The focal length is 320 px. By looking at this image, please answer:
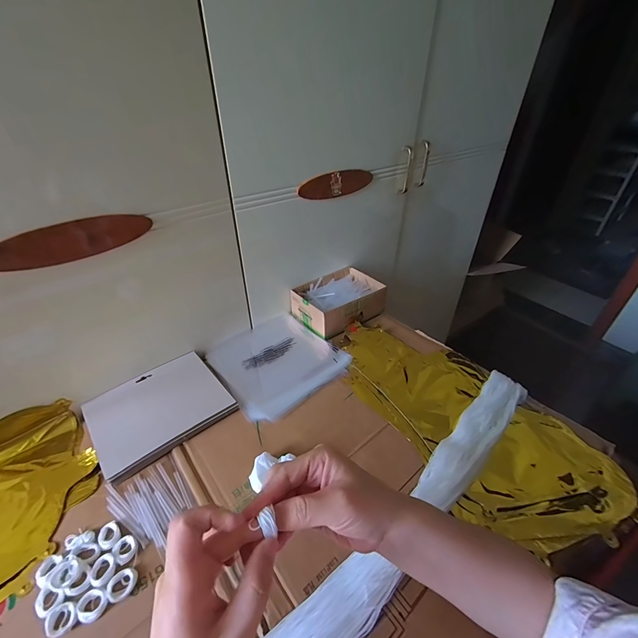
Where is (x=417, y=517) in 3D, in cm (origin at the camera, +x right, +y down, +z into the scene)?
(7.9, 16.0, 25.6)

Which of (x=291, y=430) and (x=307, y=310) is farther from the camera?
(x=307, y=310)

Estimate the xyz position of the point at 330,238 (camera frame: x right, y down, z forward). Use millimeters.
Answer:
(29, -210, 829)

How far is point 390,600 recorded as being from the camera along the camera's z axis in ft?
1.12

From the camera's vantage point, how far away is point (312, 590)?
0.35 m

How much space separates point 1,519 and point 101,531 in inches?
5.21

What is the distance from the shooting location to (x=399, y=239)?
0.90 m

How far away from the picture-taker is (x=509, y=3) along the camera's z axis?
0.95 m

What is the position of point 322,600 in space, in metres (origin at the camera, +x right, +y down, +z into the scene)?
(0.004, 0.294, 0.332)

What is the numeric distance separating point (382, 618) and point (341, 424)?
0.761 ft

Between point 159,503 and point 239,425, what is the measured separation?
142mm

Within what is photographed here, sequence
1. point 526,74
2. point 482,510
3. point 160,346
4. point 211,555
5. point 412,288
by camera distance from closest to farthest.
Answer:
point 211,555 → point 482,510 → point 160,346 → point 526,74 → point 412,288

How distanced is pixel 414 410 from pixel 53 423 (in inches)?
22.97

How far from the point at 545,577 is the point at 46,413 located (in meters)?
0.67

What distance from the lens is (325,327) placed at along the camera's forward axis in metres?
0.66

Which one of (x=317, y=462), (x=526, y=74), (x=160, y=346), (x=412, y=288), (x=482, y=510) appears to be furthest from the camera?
(x=412, y=288)

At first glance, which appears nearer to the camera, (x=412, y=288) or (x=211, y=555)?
(x=211, y=555)

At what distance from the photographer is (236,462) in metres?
0.46

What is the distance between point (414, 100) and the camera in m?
0.69

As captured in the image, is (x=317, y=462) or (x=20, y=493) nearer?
(x=317, y=462)

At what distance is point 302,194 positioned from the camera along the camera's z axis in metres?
0.61

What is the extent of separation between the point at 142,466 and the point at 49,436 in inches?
6.76

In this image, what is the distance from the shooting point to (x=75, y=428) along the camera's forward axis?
50.5 cm
